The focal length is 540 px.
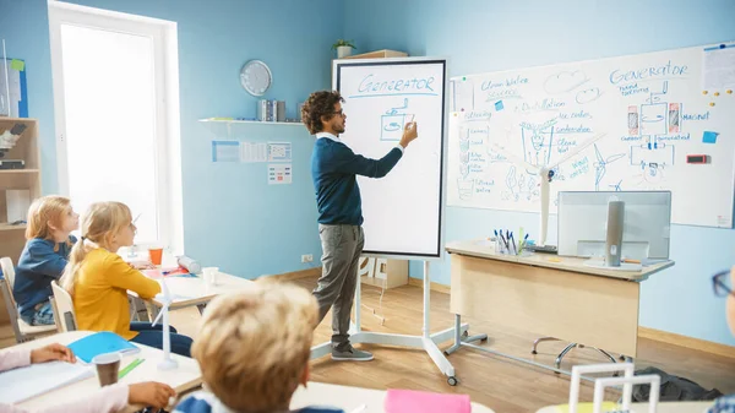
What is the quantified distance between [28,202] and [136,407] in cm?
304

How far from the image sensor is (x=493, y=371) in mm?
3271

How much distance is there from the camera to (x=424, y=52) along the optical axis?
5.27m

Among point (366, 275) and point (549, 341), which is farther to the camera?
point (366, 275)

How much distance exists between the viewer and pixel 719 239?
3.53 metres

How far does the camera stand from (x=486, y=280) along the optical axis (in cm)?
335

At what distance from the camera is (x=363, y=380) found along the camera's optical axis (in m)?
3.13

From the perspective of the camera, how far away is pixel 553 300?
10.00 feet

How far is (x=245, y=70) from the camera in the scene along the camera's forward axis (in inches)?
203

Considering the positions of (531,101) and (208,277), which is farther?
(531,101)

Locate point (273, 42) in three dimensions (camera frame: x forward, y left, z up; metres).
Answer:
(5.43, 0.95, 1.66)

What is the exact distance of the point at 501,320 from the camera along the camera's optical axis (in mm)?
3291

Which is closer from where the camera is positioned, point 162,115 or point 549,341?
point 549,341

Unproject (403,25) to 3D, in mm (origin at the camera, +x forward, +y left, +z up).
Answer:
(5449, -367, 1840)

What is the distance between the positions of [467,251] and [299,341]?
254cm

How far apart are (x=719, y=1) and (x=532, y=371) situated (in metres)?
2.65

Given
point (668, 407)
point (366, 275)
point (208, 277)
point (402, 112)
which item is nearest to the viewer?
point (668, 407)

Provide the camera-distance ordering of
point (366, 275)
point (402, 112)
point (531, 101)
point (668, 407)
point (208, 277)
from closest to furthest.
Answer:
1. point (668, 407)
2. point (208, 277)
3. point (402, 112)
4. point (531, 101)
5. point (366, 275)

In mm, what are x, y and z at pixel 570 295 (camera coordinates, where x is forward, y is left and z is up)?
(2967, -1120, -494)

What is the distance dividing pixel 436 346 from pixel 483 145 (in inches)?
78.0

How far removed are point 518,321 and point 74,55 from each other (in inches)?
156

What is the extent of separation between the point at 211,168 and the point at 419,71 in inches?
98.7

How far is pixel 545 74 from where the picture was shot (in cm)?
433
